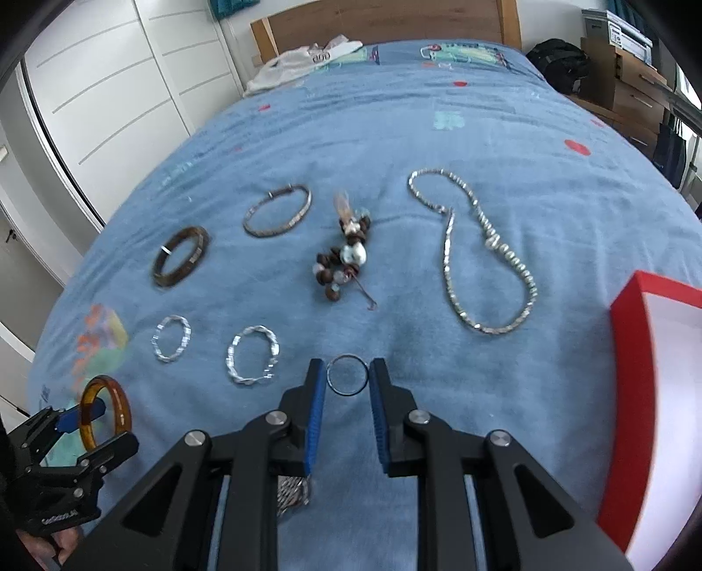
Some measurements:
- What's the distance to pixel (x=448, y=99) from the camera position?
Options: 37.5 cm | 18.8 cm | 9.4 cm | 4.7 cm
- 37.5 cm
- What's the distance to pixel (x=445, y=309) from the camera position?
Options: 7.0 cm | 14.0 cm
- 14.0 cm
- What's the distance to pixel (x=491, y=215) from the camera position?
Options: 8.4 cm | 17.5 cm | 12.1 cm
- 17.5 cm
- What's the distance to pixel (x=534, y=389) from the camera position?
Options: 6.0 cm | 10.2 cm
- 10.2 cm
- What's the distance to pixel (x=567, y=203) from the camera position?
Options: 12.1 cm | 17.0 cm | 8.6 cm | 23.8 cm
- 17.0 cm
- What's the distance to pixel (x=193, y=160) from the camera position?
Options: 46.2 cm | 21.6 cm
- 46.2 cm
